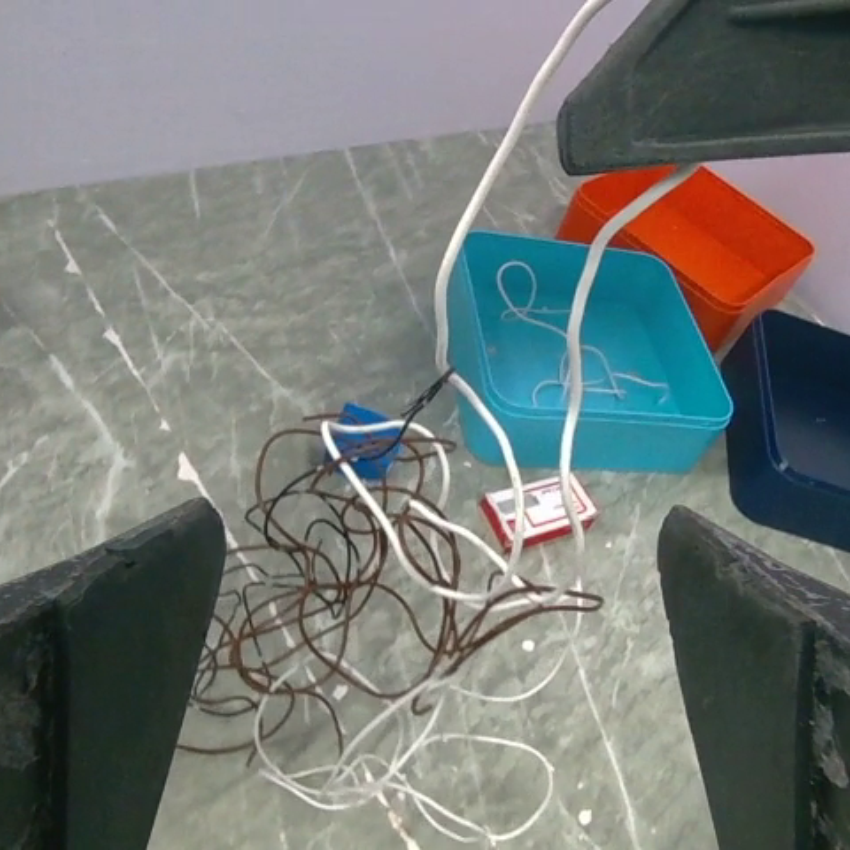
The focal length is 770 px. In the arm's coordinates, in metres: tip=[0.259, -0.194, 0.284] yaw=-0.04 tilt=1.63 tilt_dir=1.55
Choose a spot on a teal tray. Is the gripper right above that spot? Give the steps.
Teal tray: pixel (643, 417)
Where the gripper would land: below the image
Error right in the image ≈ 0.181 m
Error up in the image ≈ 0.264 m
Image right, in the arm's axes = (cos(yaw), sin(yaw)) = (cos(-0.04), sin(-0.04)) = (0.999, -0.040)
Image up, in the arm's axes = (-sin(yaw), cos(yaw)) = (0.040, 0.999)
Move = error right × image right + error up × image up = 0.181 × (0.999, -0.040) + 0.264 × (0.040, 0.999) = (0.191, 0.256) m
Goal = tip + move = (0.259, -0.194) + (0.191, 0.256) = (0.450, 0.062) m
Length of the move = √(0.191² + 0.256²) = 0.319 m
Lined up (within 0.02 m)? 0.319 ≥ 0.02, so no
